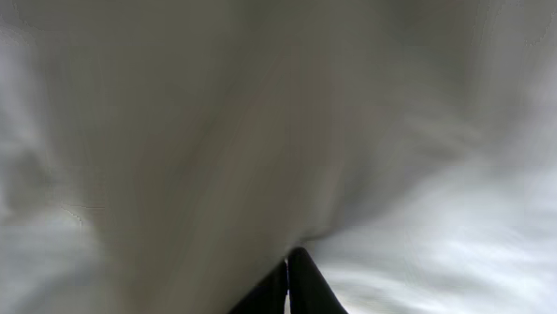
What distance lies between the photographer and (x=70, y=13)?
80 millimetres

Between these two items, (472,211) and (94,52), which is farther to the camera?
(472,211)

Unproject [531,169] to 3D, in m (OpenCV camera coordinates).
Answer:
(0.083, 0.004, 0.096)

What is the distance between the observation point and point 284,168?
9.8 cm

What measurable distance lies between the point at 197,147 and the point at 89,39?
41 millimetres

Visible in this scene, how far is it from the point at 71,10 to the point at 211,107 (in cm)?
4.3

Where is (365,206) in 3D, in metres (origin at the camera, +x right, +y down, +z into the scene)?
(0.031, 0.017, 0.106)

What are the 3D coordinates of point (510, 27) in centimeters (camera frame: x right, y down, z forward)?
(6.2, -3.4, 7.8)

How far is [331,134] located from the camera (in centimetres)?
9.7

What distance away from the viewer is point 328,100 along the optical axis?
0.09 m

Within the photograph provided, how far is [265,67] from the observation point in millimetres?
90

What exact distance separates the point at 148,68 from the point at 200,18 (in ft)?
0.07

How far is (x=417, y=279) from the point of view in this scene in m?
0.12

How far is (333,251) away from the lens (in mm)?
110

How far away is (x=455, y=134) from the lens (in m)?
0.10

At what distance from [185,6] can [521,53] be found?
0.304 ft

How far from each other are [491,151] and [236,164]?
0.274ft

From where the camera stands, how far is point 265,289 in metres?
0.07

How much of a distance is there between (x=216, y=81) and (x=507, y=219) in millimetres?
112

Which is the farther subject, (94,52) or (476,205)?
(476,205)
